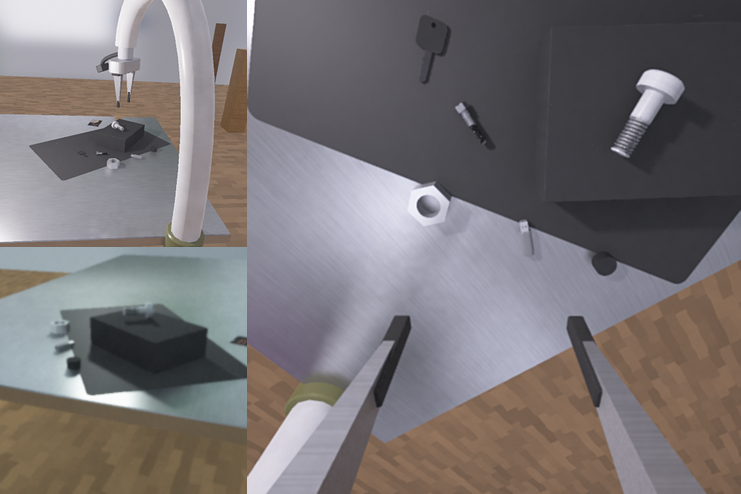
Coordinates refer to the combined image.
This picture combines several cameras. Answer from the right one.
Input: If you stretched a string from the nut near (421, 211) straight to pixel (523, 333), how long would it be?
Output: 0.212 m
Input: Which lies at the greater depth: the nut near (421, 211) or the key near (430, 41)?
Output: The nut
Input: Need depth of pixel (463, 51) from the camera.
Output: 0.262 m
Input: Distance between pixel (398, 224) and the bolt near (647, 107) please
Output: 0.258 m
Input: I want the depth gap: how far behind the bolt near (647, 107) is the plug near (525, 239)?
Output: 0.114 m
Input: Is the distance from the camera to pixel (392, 31) smaller than the distance from the camera to the cap near (604, 264)? Return a boolean.
Output: True
Input: Does pixel (468, 318) lie farther from the camera than pixel (665, 328)? Return a boolean.
Output: False
Input: Work out how far pixel (398, 224) is from the camera's viewpoint.
Output: 0.328 m
